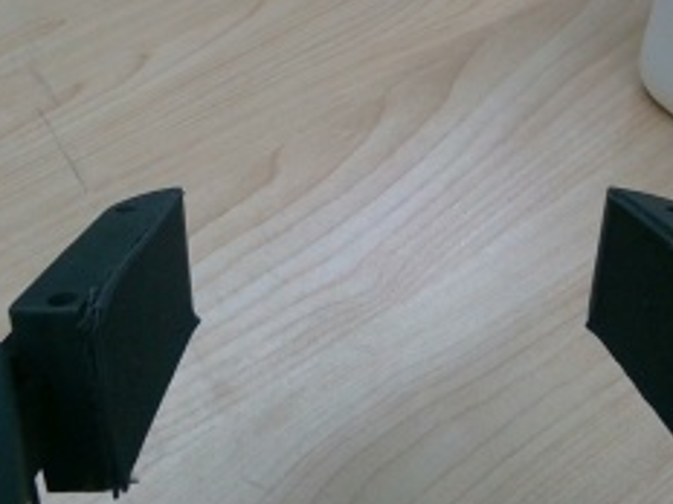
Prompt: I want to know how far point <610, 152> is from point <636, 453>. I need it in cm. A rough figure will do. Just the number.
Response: 11

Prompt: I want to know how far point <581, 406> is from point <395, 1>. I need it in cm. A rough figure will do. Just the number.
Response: 21

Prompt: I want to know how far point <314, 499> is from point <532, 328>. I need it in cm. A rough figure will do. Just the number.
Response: 8

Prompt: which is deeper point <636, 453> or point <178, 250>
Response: point <636, 453>

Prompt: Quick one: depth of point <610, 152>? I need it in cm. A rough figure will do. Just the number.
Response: 23

